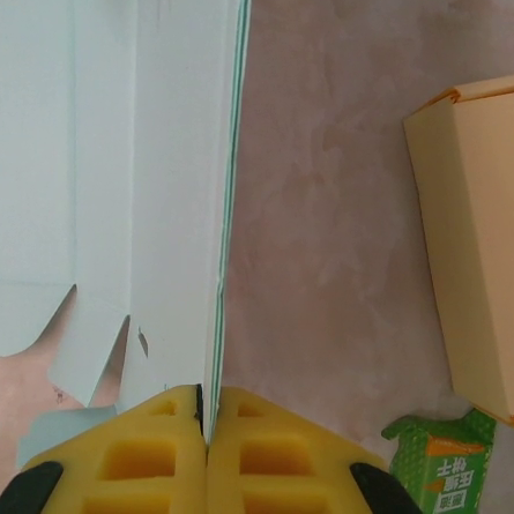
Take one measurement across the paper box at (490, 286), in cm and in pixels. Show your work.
True size ≈ 14.9 cm
Endpoints: (490, 81), (490, 411)
Size in the image = 411 − 81 = 330 px
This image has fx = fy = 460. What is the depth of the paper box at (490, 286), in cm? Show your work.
Depth = focal length × true size ÷ size in the image = 460 × 14.9 ÷ 330 = 20.8 cm
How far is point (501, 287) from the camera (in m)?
0.20
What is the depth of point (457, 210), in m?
0.20
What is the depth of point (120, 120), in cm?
22.1
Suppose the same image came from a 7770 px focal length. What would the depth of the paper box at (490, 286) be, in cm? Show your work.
Depth = focal length × true size ÷ size in the image = 7770 × 14.9 ÷ 330 = 350.8 cm
